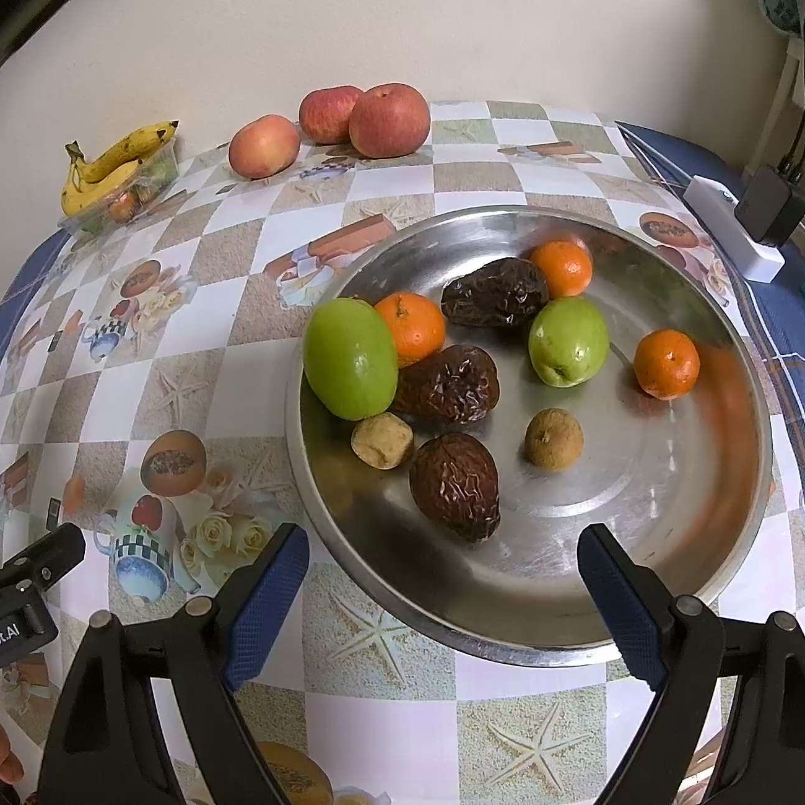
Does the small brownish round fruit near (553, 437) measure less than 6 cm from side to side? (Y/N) Y
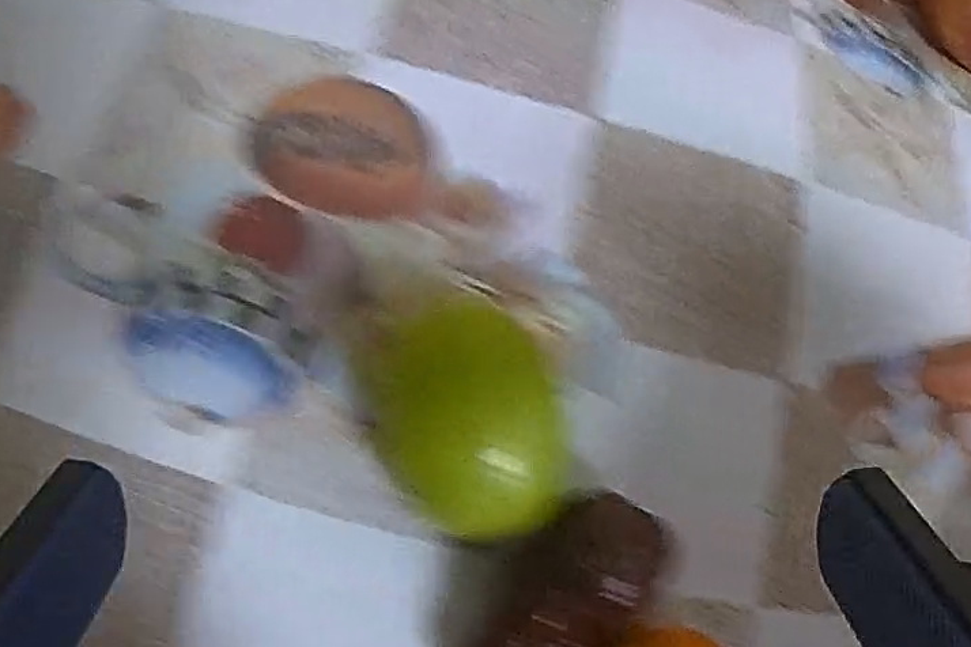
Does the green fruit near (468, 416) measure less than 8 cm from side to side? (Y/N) Y
